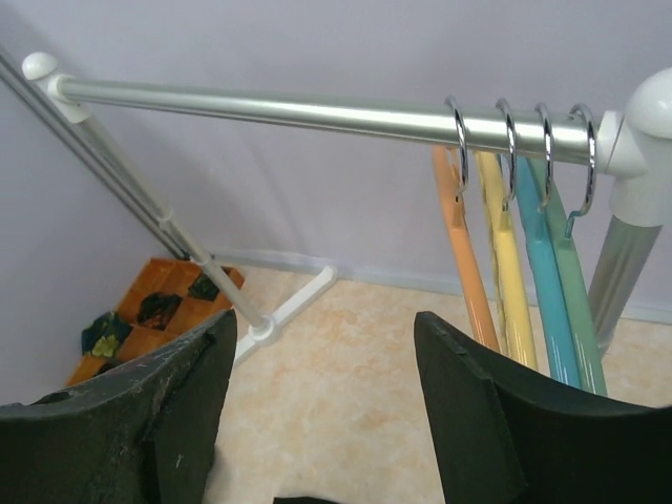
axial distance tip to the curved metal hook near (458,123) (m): 0.085
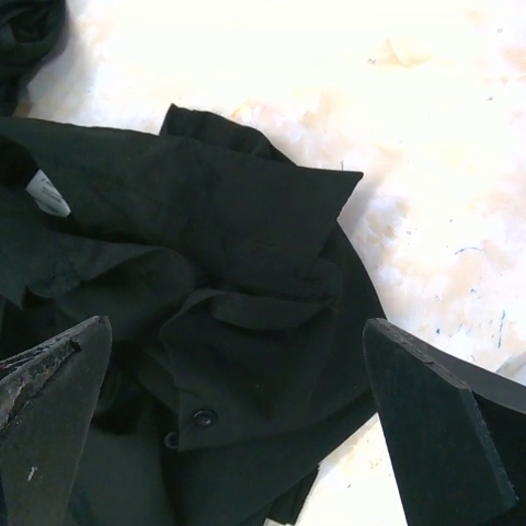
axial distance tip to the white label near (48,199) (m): 0.133
